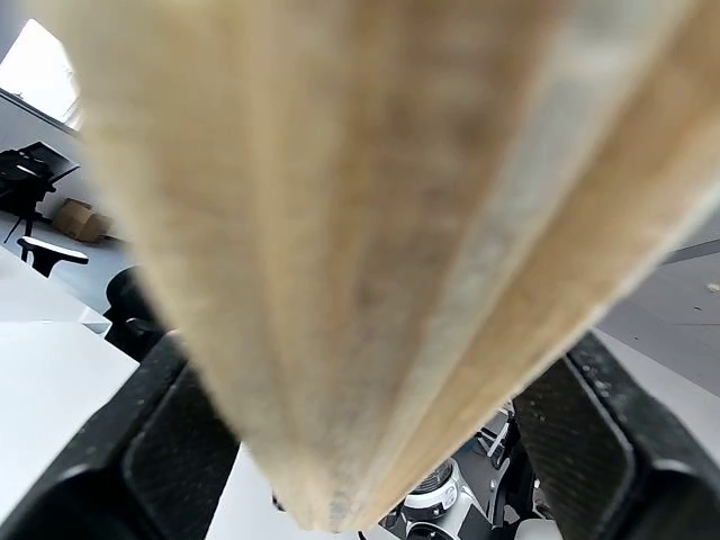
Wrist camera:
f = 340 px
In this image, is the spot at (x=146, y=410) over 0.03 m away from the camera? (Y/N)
Y.
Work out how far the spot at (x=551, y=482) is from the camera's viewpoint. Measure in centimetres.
About 6.6 cm.
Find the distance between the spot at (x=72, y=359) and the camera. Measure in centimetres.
About 56.6 cm.
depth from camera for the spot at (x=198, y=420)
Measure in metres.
About 0.063 m.
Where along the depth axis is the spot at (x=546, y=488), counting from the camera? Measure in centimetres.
About 6.8 cm.
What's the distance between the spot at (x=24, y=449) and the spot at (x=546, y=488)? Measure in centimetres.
About 53.9 cm.
